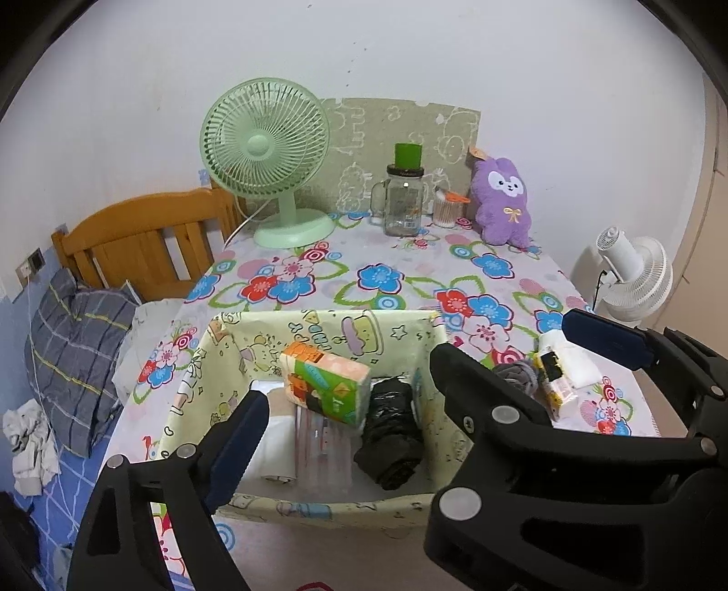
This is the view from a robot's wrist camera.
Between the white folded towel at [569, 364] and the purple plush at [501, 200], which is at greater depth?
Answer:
the purple plush
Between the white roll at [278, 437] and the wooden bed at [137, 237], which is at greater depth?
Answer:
the wooden bed
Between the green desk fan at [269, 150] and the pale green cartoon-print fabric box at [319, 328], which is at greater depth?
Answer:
the green desk fan
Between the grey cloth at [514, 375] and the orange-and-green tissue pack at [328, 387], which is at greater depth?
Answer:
the grey cloth
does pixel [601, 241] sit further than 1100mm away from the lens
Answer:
nope
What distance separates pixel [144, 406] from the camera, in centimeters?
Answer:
24.0cm
